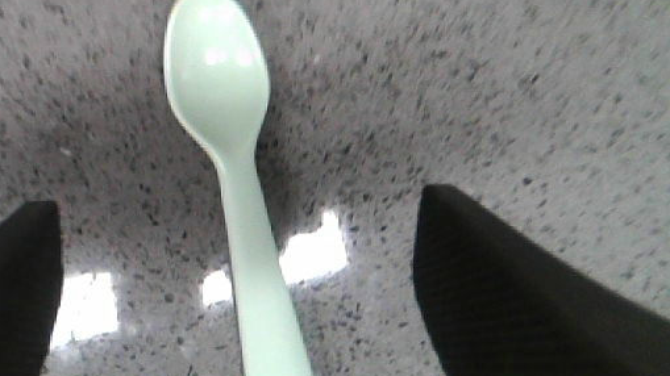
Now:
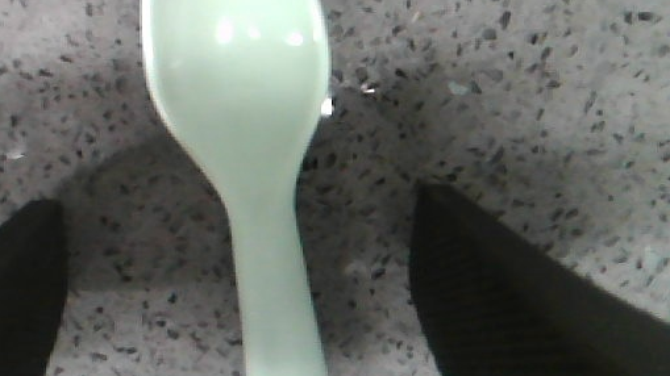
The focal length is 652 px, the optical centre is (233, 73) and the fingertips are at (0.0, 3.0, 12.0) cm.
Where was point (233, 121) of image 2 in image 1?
[217, 111]
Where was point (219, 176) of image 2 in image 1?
[209, 144]
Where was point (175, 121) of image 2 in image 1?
[182, 113]
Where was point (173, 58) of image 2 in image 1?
[181, 75]
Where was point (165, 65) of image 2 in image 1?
[177, 78]
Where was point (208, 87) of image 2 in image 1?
[202, 92]
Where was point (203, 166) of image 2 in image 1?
[199, 139]
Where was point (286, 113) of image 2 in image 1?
[247, 103]
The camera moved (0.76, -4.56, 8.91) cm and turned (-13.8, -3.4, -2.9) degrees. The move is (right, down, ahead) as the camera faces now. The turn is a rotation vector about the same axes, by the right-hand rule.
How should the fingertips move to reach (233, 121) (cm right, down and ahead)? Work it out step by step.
In image 1: (217, 111)
Lens distortion: small
Without the rotation = (217, 111) rotated by (13.8, 3.4, 2.9) degrees = (258, -47)
Shift in y = -47 - 121 = -168 px
Pixels from centre = -47 - 73 = -120 px
Depth = (focal length × move down - pixels from centre × move ahead) / shift = (652 × (-4.56) - (-120) × 8.91) / (-168) = (-2973.12 - (-1069.2)) / (-168) = -1903.92 / (-168) = 11.3 cm
Right of the camera = (x - centre x) × depth / focal length = (233 - 233) × 11.3 / 652 = 0.0 cm
Down from the camera = (y - centre y) × depth / focal length = (121 - 73) × 11.3 / 652 = 0.8 cm
Offset = (right, down, depth) - fingertips = (0.0, 0.8, 11.3) - (0.0, 3.0, 12.0) = (0.0, -2.2, -0.7) cm
If I closed now, would that point be between the fingertips? no
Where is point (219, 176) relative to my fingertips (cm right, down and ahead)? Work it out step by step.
In image 1: (209, 144)
Lens distortion: small
Without the rotation = (209, 144) rotated by (13.8, 3.4, 2.9) degrees = (248, -14)
Shift in y = -14 - 176 = -190 px
Pixels from centre = -14 - 73 = -87 px
Depth = (focal length × move down - pixels from centre × move ahead) / shift = (652 × (-4.56) - (-87) × 8.91) / (-190) = (-2973.12 - (-775.17)) / (-190) = -2197.95 / (-190) = 11.6 cm
Right of the camera = (x - centre x) × depth / focal length = (219 - 233) × 11.6 / 652 = -0.2 cm
Down from the camera = (y - centre y) × depth / focal length = (176 - 73) × 11.6 / 652 = 1.8 cm
Offset = (right, down, depth) - fingertips = (-0.2, 1.8, 11.6) - (0.0, 3.0, 12.0) = (-0.2, -1.2, -0.4) cm
If I closed now, would that point be between the fingertips? maybe
